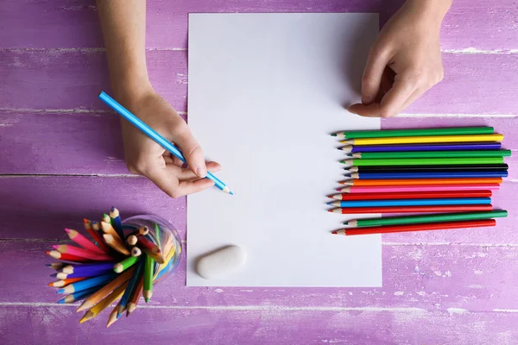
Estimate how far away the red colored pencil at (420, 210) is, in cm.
63.5
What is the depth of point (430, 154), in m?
0.628
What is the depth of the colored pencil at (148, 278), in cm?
48.1
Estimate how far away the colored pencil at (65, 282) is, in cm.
48.9
